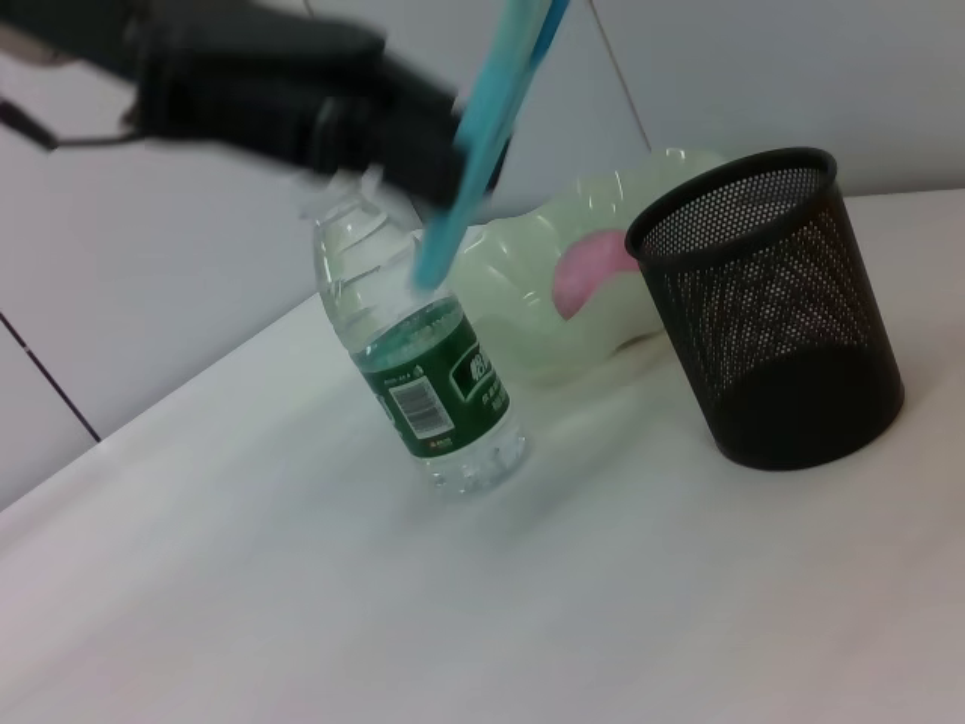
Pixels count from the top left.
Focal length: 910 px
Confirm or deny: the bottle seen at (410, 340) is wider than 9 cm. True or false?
false
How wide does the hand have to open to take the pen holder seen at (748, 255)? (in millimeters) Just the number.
76
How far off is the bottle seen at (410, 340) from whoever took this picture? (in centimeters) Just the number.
42.4
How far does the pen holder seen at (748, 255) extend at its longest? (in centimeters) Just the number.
12.9
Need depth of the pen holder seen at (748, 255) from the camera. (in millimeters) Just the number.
325
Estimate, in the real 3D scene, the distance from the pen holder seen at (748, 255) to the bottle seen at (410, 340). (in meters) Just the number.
0.165
